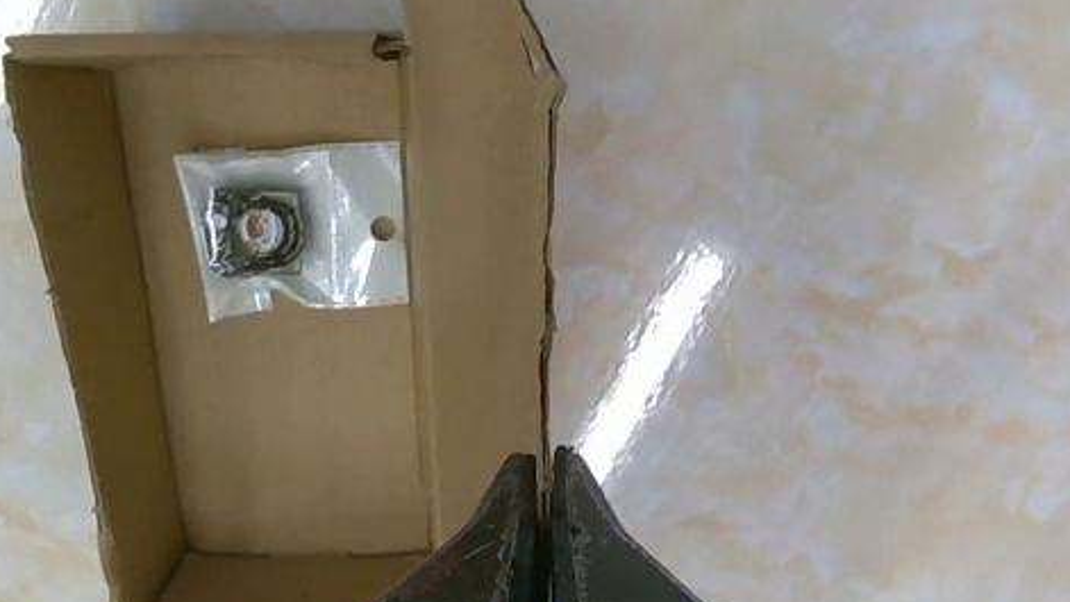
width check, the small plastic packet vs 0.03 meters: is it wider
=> Yes.
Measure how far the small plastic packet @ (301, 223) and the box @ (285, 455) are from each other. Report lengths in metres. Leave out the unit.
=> 0.082
